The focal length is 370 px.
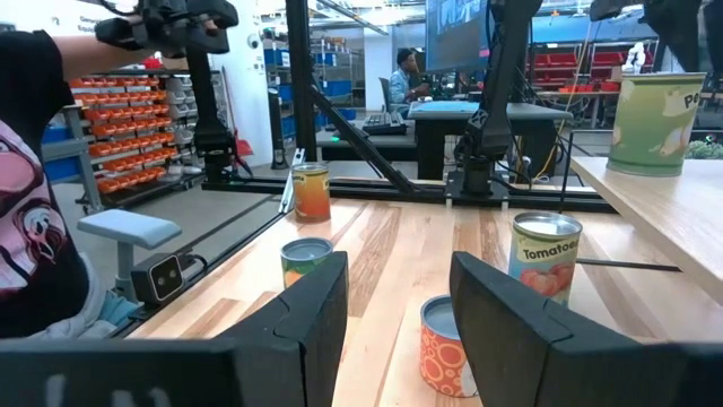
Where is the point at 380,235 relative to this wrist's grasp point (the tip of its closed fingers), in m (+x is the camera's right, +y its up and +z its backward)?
(0.013, -0.029, -0.508)

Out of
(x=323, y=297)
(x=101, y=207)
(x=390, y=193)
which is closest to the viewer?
(x=323, y=297)

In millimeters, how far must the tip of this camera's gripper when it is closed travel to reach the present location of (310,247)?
353

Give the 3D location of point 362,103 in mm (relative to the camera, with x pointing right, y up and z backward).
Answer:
(-52, 1257, -4443)

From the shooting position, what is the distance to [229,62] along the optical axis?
4015 millimetres

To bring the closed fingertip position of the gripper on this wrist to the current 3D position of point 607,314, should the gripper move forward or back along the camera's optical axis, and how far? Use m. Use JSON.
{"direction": "forward", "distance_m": 0.290}

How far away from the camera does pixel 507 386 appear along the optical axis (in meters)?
0.072

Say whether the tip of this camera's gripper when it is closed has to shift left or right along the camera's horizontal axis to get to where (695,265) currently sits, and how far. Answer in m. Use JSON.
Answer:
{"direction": "right", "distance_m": 0.181}

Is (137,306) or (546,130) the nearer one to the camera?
(137,306)

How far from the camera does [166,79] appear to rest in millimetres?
3670

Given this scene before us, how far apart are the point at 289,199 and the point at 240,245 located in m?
0.196

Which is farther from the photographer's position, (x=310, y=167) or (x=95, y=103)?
(x=95, y=103)

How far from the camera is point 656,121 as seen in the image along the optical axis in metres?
0.363

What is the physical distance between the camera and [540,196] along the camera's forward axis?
0.755 m

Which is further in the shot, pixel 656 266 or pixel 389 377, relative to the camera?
pixel 656 266

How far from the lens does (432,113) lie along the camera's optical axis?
3.685ft

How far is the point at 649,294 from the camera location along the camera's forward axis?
43.2cm

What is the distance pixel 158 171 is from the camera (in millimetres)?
3640

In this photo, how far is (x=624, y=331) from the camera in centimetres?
37.2

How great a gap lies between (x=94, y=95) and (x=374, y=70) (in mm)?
2784

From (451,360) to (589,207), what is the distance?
0.565m

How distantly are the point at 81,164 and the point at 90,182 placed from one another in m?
0.159

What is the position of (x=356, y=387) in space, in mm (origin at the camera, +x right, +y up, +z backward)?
(-9, -154, -313)

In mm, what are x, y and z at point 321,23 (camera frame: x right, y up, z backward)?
(-528, 2162, -4292)

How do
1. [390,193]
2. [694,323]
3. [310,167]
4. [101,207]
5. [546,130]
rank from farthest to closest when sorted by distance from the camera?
1. [101,207]
2. [546,130]
3. [390,193]
4. [310,167]
5. [694,323]

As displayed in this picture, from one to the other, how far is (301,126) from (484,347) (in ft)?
2.473

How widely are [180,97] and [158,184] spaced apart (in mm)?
925
